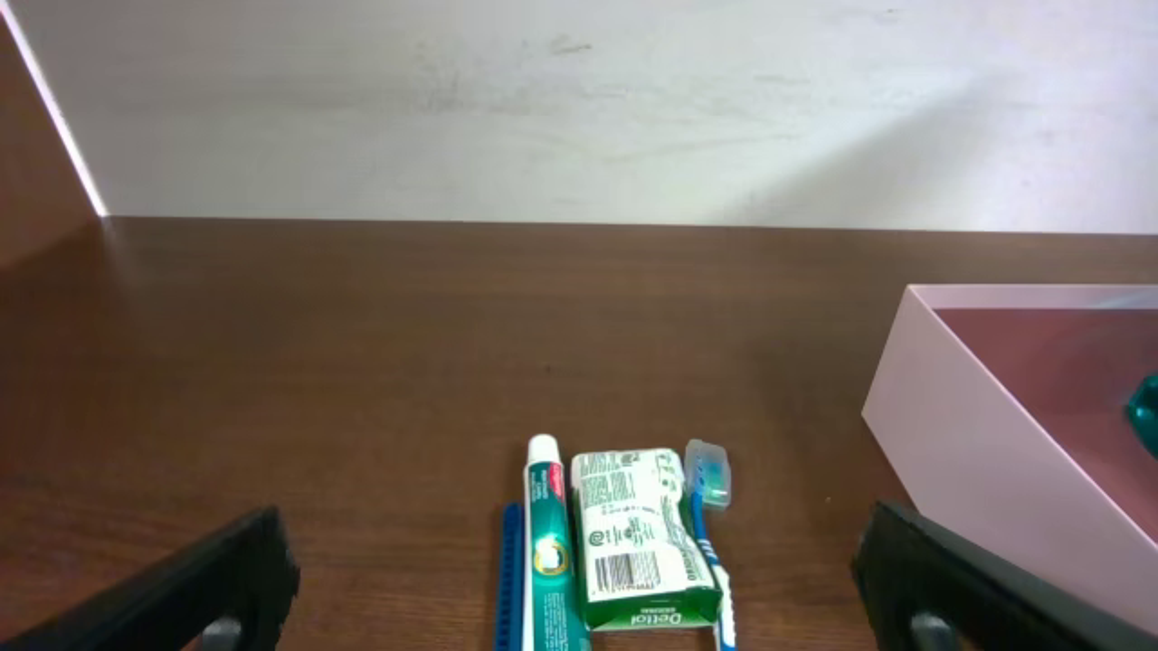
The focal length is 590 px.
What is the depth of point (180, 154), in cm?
59.9
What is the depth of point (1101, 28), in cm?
50.6
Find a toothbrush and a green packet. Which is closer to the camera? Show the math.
Toothbrush: at (706, 458), depth ≈ 32.0 cm
Green packet: at (648, 588), depth ≈ 23.4 cm
Compare the depths: 23.4 < 32.0
Answer: green packet
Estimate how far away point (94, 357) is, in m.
0.42
